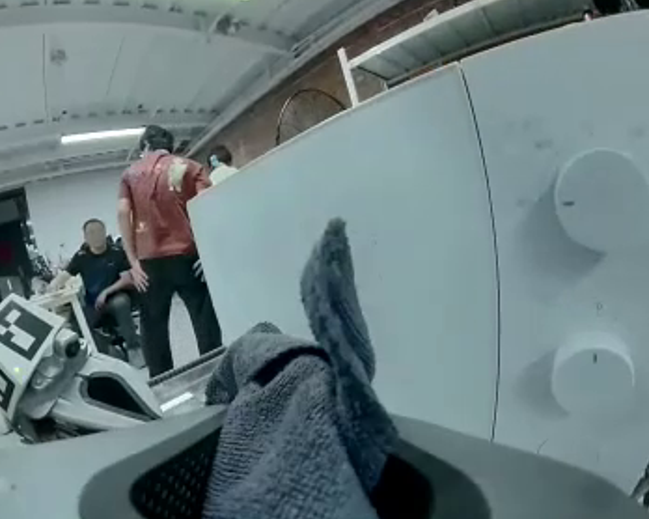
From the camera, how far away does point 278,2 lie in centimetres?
207.0

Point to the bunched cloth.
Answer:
(286, 490)

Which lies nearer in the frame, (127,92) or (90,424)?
(90,424)

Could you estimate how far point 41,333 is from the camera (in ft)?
0.585

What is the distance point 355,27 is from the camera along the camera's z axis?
7.374 ft

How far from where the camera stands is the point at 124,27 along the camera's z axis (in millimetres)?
1458

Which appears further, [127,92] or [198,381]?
[127,92]

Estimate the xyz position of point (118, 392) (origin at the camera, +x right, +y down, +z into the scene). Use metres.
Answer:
(-0.207, 0.138, 0.224)

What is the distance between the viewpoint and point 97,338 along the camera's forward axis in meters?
1.940

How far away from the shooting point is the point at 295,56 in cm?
273.6

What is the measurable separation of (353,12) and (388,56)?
3.090ft

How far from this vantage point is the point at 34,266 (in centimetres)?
205.8

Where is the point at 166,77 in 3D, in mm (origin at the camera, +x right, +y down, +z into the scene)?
(-1825, -2205, 2694)

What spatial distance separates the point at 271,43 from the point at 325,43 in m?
0.572

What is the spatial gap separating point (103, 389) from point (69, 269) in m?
2.498

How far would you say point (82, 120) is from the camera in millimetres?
2681

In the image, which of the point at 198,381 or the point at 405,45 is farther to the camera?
the point at 405,45

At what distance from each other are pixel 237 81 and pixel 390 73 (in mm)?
2285
